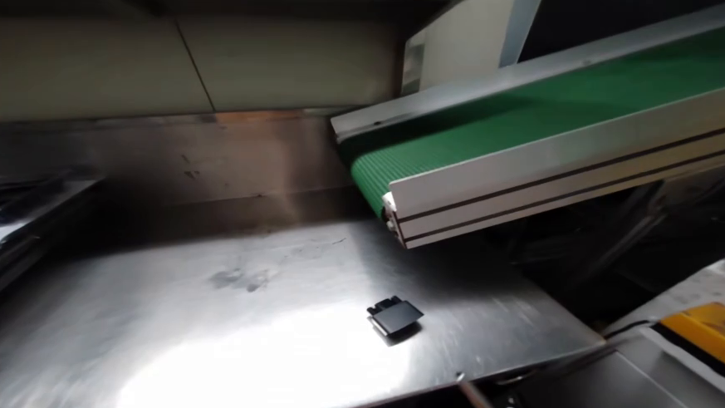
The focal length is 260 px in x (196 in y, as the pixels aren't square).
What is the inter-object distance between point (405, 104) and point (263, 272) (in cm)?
49.2

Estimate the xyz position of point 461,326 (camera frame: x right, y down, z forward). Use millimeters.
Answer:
(116, 191, 289)

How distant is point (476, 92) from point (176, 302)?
675mm

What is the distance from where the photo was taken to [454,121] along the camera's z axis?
18.23 inches

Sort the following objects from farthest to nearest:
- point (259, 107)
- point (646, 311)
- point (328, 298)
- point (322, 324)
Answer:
1. point (259, 107)
2. point (646, 311)
3. point (328, 298)
4. point (322, 324)

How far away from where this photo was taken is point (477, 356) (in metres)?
0.25

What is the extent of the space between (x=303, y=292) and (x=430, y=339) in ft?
0.58

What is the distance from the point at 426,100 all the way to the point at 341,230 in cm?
36.9

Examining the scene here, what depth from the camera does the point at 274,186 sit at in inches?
24.68

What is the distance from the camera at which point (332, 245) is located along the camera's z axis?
0.45m

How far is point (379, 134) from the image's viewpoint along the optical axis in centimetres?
51.3

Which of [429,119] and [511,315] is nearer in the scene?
[511,315]

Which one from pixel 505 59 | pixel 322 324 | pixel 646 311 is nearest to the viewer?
pixel 322 324

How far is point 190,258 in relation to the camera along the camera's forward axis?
0.42 meters

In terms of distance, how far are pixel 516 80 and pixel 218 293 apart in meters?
0.71

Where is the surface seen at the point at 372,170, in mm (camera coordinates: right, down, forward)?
(13, -60, 388)

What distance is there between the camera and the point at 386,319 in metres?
0.27

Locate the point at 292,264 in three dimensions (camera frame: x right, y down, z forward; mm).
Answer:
(-110, 127, 397)

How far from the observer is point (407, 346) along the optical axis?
264 mm

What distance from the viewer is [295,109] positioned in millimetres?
580

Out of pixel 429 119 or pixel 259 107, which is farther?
pixel 259 107

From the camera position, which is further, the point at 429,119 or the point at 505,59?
the point at 505,59

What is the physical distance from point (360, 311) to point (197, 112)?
1.867 ft
